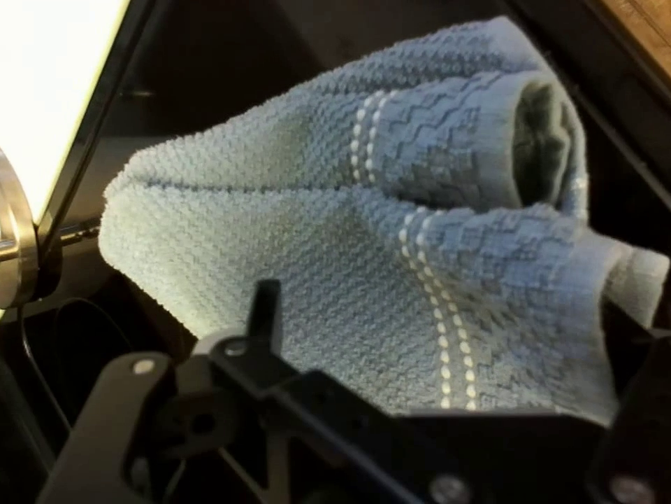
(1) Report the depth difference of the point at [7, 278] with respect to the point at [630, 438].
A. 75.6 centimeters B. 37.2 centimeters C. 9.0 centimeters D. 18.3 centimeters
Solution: B
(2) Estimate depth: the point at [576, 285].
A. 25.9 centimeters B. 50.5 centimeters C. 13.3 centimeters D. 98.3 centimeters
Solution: C
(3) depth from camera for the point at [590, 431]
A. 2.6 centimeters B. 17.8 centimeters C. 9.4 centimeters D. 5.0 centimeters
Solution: C
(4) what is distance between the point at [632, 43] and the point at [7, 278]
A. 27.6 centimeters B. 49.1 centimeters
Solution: B
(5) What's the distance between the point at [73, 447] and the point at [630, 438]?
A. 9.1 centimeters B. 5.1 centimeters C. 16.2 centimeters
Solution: A
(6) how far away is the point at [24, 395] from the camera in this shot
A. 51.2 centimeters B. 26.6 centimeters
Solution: A
